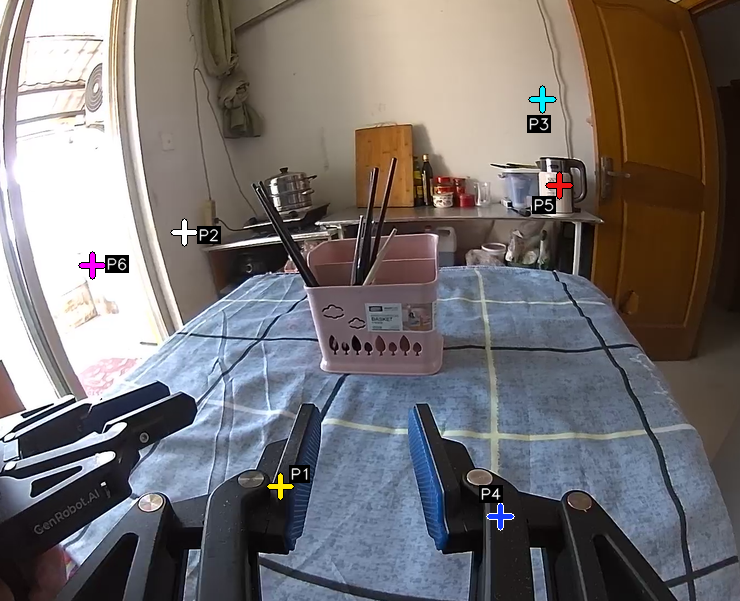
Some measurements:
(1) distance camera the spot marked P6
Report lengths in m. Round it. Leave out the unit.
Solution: 2.7
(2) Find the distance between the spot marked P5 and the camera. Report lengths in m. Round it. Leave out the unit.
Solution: 1.1
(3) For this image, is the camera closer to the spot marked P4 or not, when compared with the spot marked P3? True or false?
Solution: true
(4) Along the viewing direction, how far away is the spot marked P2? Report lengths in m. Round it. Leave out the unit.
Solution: 1.5
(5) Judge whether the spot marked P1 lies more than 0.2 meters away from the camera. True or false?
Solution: false
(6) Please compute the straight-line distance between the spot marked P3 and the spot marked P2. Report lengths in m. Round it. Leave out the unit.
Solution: 1.9
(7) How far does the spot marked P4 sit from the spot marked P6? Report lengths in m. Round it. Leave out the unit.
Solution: 4.1
